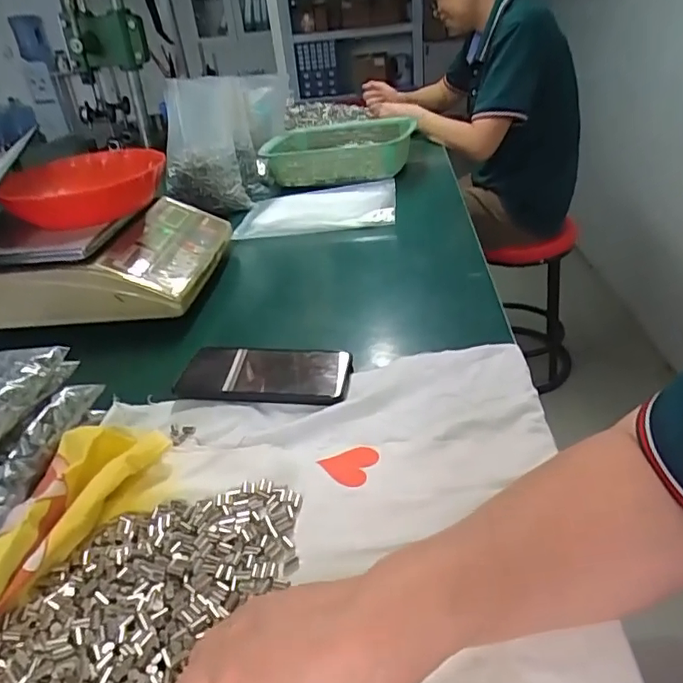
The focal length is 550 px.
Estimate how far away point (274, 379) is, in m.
0.528
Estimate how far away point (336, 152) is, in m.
1.062
